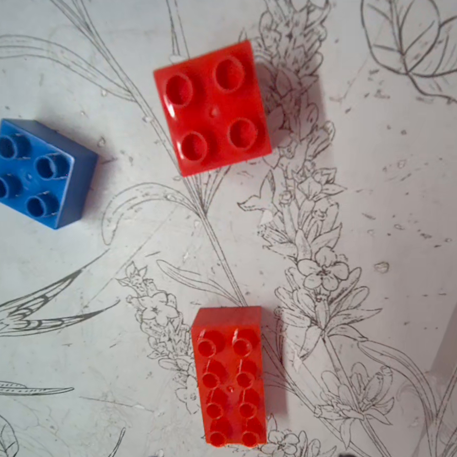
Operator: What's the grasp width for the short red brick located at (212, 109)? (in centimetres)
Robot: 3.1 cm
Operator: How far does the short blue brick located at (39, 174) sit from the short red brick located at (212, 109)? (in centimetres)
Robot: 7.6 cm
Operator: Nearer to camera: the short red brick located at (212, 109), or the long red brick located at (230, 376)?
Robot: the short red brick
